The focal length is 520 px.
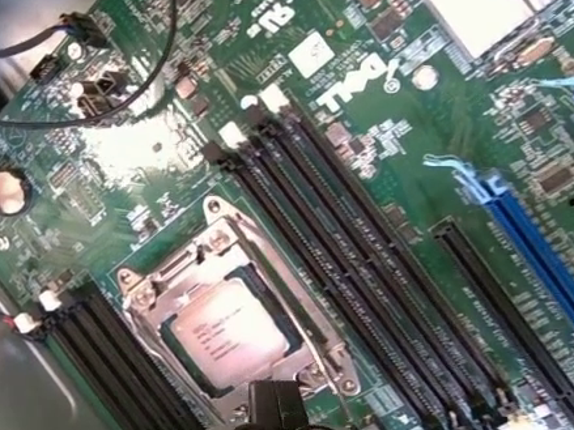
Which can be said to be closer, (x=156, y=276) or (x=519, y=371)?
(x=519, y=371)

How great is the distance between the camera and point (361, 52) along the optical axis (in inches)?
7.62

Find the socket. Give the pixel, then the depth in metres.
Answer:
[143, 296], 0.223 metres

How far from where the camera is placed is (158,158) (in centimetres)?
21.7

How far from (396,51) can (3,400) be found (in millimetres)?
217

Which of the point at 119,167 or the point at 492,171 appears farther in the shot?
the point at 119,167

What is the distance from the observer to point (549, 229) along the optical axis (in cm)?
19.1

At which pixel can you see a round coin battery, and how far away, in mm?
(7, 190), 230 mm

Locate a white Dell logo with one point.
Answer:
[360, 81]

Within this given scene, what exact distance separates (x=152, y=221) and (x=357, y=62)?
10.6 centimetres

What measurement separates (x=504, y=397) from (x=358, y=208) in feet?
0.293

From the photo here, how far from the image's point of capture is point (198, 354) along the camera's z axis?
22.0 centimetres

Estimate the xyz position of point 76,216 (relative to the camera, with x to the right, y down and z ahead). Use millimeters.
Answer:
(-97, 0, 230)

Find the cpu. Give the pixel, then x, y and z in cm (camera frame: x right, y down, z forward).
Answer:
[224,328], at (-2.7, 4.9, 21.5)

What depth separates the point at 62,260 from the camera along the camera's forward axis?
23.6 centimetres

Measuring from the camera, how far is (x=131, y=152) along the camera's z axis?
0.718 ft

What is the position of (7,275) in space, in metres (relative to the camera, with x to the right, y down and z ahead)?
(-0.141, 0.030, 0.244)

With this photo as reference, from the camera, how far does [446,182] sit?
0.640 feet

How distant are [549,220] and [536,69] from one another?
0.051 meters

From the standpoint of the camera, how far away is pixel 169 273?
218 mm
